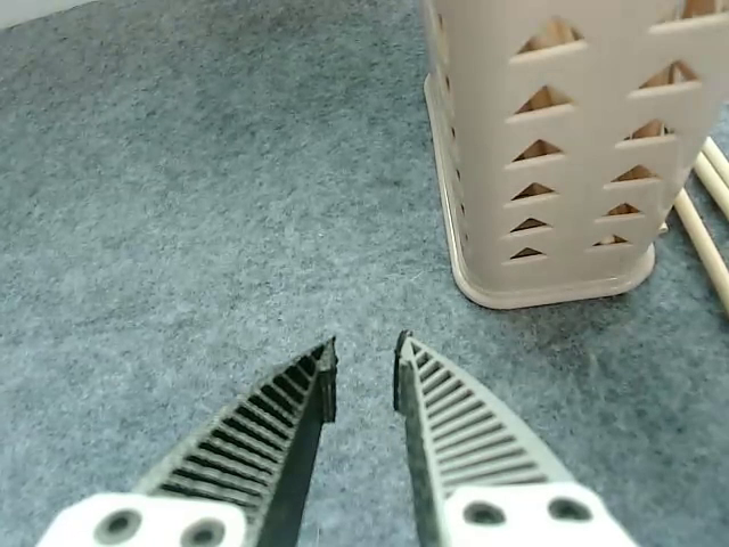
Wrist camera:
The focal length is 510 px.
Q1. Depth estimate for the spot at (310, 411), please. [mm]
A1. 109 millimetres

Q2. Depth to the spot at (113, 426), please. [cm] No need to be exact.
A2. 20 centimetres

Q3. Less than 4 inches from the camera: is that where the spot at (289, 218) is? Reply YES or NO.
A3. NO

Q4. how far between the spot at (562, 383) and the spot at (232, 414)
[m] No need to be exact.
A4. 0.12 metres

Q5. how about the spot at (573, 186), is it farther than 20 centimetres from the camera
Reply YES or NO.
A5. NO

